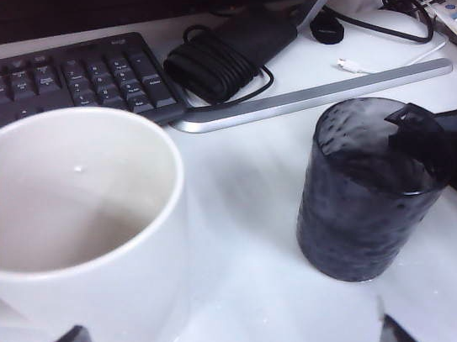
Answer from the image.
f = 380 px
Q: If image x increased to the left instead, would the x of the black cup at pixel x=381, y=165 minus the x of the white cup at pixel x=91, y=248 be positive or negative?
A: Negative.
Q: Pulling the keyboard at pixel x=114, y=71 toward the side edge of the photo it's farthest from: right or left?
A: Right.
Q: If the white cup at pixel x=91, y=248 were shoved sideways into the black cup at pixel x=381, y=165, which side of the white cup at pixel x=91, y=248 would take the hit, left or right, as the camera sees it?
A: Right.
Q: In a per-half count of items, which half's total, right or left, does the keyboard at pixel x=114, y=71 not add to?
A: Right.
